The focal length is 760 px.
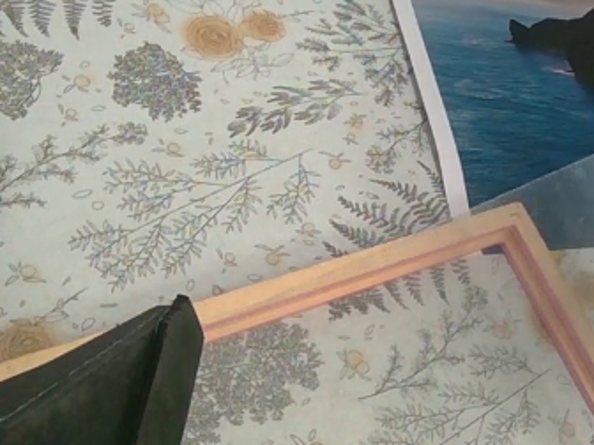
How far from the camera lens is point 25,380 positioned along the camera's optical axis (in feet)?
0.354

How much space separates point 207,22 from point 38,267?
218 mm

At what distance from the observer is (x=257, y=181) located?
0.507 metres

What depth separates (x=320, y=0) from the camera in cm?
59.9

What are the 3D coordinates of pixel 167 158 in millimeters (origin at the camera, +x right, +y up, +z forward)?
(-80, 41, 499)

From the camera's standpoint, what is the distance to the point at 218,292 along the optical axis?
46.4cm

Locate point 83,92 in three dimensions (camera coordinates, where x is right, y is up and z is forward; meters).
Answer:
(-0.132, 0.082, 0.507)

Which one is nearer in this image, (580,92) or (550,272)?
(550,272)

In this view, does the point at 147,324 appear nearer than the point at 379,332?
Yes

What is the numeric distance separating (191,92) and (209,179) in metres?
0.067

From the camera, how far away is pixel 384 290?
1.611 ft

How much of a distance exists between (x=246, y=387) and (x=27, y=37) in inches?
10.46

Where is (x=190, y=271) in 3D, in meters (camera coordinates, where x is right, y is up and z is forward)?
(-0.061, -0.029, 0.466)

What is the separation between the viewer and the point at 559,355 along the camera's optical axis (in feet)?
1.634

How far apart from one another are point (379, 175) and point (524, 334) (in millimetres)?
149

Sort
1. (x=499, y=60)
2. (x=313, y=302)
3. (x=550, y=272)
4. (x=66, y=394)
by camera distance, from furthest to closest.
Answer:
1. (x=499, y=60)
2. (x=550, y=272)
3. (x=313, y=302)
4. (x=66, y=394)

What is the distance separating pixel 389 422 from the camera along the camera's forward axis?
1.471 ft

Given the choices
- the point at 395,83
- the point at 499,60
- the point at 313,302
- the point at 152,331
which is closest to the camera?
the point at 152,331

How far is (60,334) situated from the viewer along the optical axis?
0.432 metres

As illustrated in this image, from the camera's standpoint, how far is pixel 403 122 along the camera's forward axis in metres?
0.562

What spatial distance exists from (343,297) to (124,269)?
13.1 centimetres

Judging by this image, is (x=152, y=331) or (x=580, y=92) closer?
(x=152, y=331)
